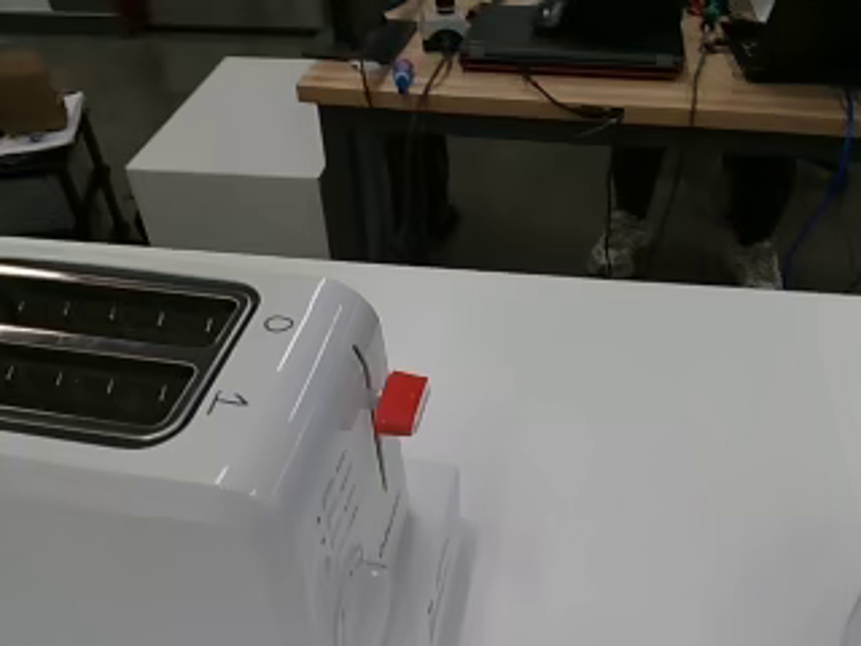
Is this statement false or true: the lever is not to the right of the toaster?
False
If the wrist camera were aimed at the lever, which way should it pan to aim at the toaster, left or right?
Left
